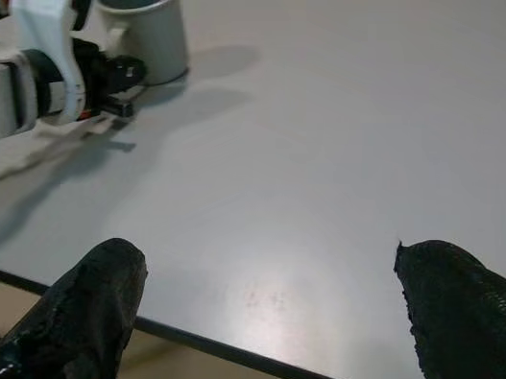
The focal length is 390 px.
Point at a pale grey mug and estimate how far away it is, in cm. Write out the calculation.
Position in the image: (145, 29)
Opposite edges: (107, 45), (184, 34)
Apparent size = √((184 - 107)² + (45 - 34)²) = 78 px
Physical size ≈ 7.9 cm
Distance from the camera = focal length × physical size / apparent size = 390 × 7.9 / 78 = 39.5 cm
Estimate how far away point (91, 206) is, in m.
0.312
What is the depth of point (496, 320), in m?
0.065
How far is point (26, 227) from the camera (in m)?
0.307
